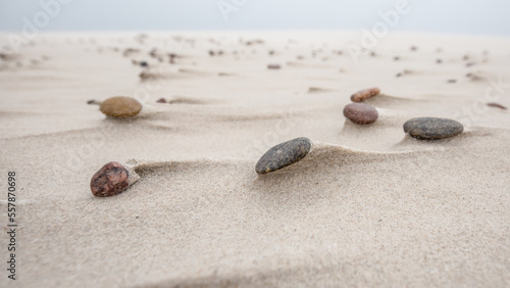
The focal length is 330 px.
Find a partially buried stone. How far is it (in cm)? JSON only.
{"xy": [432, 128], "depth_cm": 23.0}
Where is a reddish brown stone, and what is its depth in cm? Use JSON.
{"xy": [109, 180], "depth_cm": 18.7}
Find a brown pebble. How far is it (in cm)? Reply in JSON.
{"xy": [120, 106], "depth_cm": 28.1}
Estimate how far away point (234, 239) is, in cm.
15.7
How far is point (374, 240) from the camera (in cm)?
15.2
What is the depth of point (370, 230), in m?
0.16
